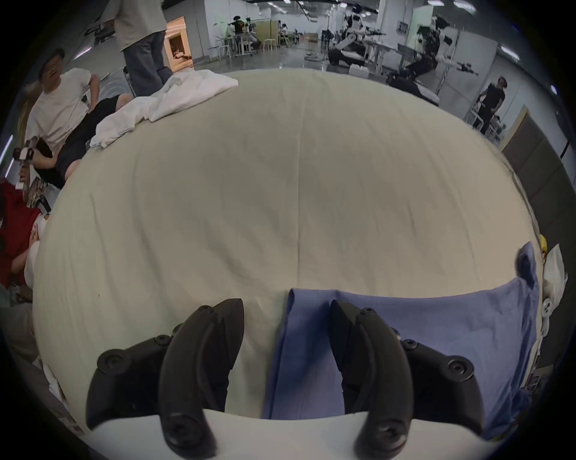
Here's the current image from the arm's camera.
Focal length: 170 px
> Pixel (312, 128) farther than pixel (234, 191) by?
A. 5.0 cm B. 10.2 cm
A
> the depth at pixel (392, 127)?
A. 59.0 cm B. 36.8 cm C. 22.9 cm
C
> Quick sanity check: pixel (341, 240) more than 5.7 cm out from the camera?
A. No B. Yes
B
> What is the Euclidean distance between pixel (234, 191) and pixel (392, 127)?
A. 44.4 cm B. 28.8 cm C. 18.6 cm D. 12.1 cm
B
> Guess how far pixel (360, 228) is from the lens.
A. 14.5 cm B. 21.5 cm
A
